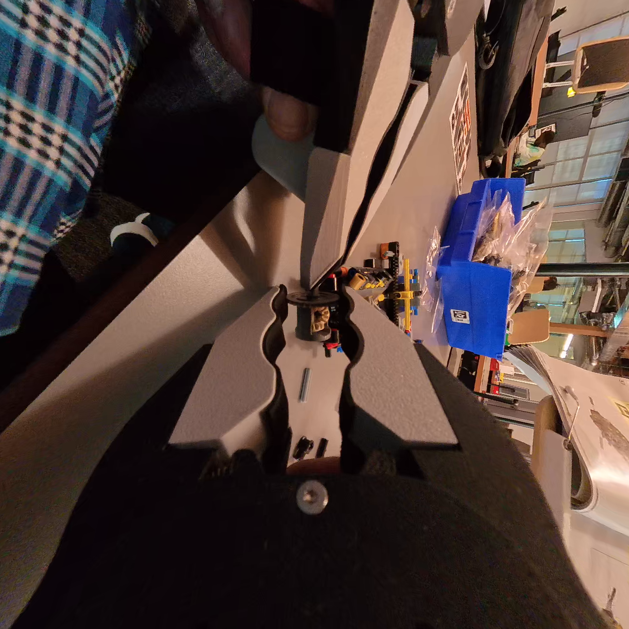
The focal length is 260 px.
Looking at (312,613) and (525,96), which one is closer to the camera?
(312,613)

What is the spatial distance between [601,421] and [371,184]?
46.7cm

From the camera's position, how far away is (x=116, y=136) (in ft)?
0.524

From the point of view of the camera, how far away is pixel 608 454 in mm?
320

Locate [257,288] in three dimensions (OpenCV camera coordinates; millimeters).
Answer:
(-31, -14, 142)

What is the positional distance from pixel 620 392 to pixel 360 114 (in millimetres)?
595

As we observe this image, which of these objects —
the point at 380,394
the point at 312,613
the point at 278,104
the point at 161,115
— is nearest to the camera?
the point at 312,613

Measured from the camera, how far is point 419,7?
0.082 metres

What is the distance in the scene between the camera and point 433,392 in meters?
0.075

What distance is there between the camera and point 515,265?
408 millimetres

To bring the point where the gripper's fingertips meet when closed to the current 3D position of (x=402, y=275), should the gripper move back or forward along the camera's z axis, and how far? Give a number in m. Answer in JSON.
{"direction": "forward", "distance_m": 0.154}

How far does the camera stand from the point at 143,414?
68 millimetres

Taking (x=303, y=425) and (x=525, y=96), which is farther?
(x=525, y=96)

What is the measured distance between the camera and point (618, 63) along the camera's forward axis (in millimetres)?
1441

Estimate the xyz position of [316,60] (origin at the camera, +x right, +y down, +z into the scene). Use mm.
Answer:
(1, -84, 87)

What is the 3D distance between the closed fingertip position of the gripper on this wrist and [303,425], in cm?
10.2

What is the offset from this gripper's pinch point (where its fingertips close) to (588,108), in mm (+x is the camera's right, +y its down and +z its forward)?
(5106, -3823, 4759)

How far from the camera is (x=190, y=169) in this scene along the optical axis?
0.584ft

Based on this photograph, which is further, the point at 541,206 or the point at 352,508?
the point at 541,206

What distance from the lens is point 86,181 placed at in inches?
3.17

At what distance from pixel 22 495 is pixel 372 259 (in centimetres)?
23.5

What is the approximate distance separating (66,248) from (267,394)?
0.585 meters

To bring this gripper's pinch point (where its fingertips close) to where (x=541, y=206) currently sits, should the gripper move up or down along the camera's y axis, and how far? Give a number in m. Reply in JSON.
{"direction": "up", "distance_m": 0.168}

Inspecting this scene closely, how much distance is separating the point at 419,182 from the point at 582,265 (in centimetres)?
99.3

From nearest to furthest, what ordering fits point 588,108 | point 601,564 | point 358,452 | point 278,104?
point 278,104 → point 358,452 → point 601,564 → point 588,108

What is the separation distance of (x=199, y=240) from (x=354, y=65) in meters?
0.083

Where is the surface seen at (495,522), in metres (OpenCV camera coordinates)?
(0.034, 0.039, 0.050)
